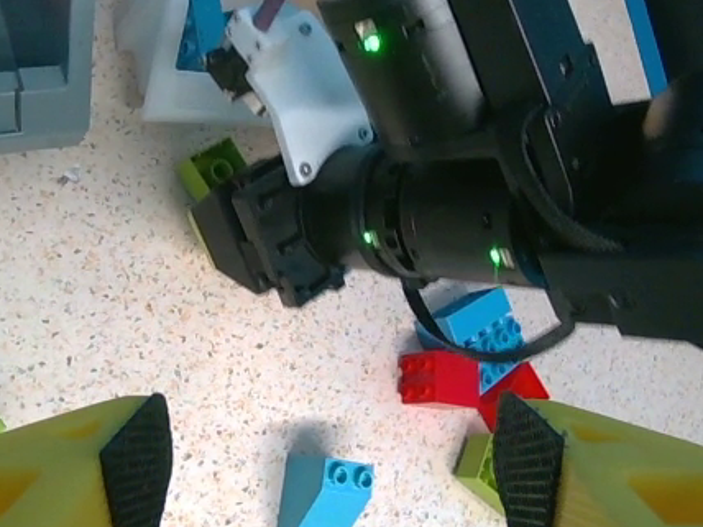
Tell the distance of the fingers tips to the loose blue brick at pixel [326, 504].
25.9 centimetres

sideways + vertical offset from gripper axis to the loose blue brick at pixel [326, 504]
left 0.4 centimetres, down 21.3 centimetres

